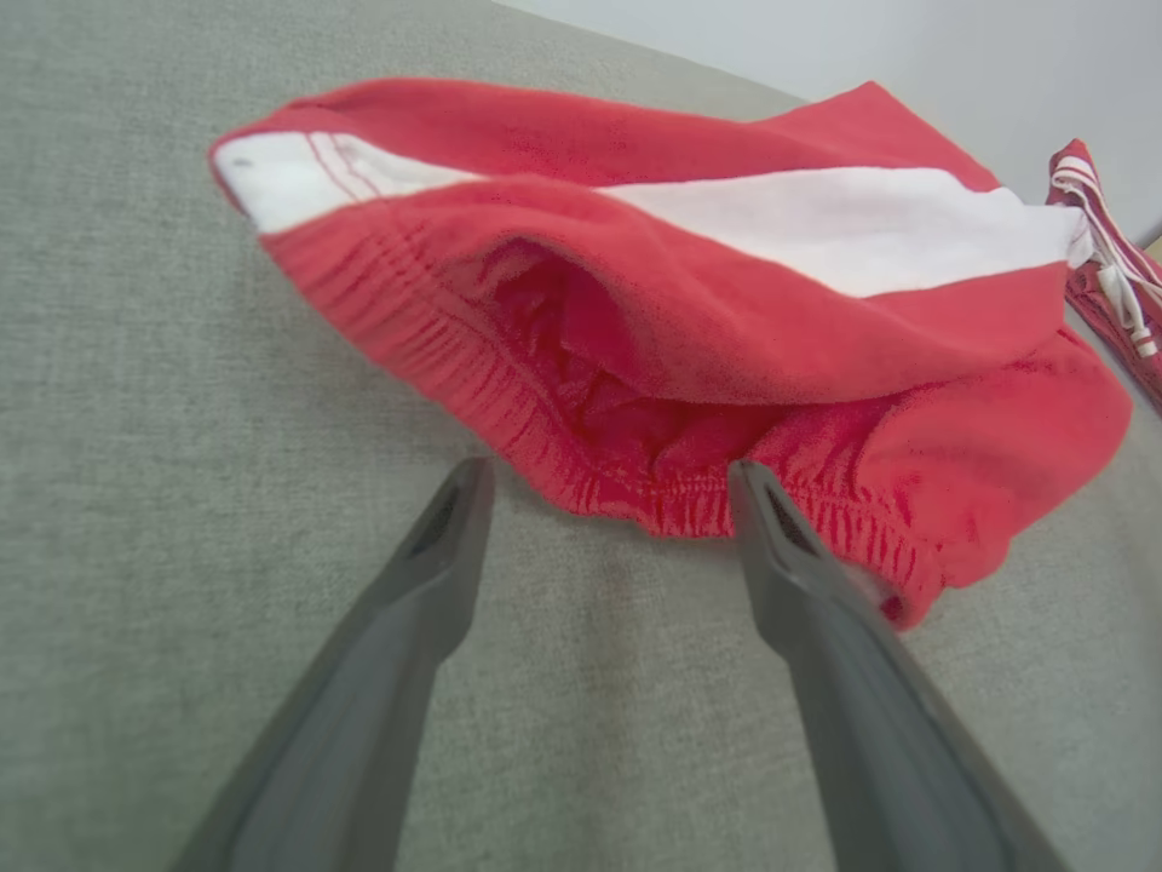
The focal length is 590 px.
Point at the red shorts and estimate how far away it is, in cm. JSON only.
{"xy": [734, 339], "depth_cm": 11.2}
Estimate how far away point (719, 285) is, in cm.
11.6
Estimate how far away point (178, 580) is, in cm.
10.3
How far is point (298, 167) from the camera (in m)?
0.093
